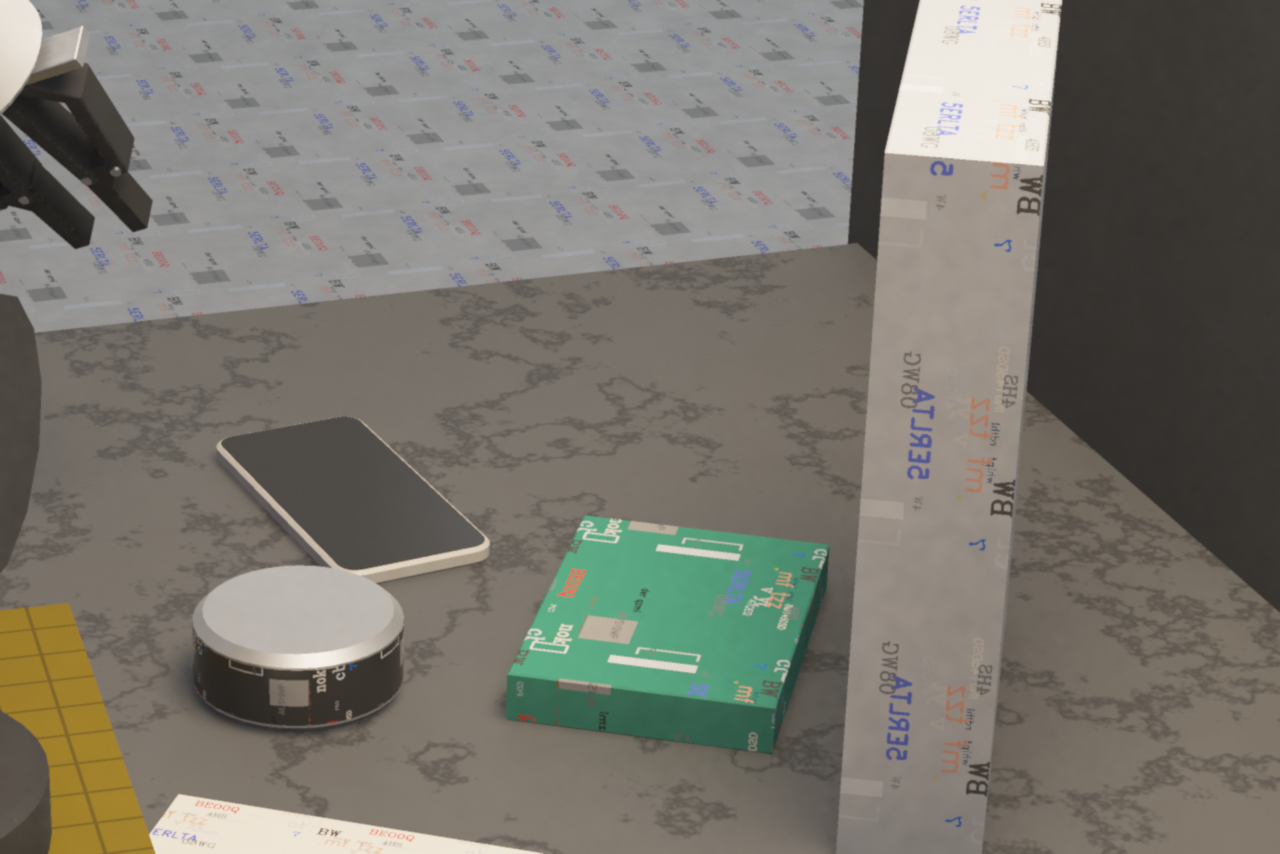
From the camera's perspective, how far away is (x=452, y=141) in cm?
445.3

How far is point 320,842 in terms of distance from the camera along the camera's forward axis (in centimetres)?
131.1

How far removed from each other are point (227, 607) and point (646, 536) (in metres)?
0.199

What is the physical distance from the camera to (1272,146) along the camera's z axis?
1.471m

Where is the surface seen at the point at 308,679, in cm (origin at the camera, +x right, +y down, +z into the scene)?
(-13.0, 9.9, 137.2)

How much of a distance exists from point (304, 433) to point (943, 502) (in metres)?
0.458

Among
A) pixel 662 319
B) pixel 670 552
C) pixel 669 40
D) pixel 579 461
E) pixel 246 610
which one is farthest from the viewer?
pixel 669 40

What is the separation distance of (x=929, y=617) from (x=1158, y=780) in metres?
0.162

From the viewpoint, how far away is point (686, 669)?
139.9 centimetres

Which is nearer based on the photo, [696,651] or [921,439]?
[921,439]

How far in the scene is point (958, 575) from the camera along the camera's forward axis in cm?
126.1

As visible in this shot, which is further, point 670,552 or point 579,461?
point 579,461

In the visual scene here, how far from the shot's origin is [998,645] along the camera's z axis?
50.00 inches

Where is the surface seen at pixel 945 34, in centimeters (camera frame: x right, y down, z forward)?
(11.5, -14.8, 131.7)

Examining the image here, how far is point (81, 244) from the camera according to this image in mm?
1512

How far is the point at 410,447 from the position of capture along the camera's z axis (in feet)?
5.355

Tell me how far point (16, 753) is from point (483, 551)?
0.955ft
